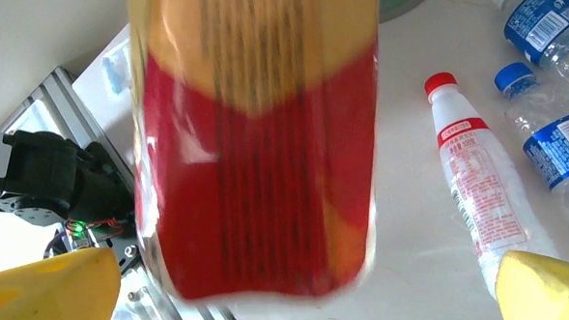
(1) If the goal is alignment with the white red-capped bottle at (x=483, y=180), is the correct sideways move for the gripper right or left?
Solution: right
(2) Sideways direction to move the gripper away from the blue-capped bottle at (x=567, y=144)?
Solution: left
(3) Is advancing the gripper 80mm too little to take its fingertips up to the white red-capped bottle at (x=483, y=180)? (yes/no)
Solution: yes
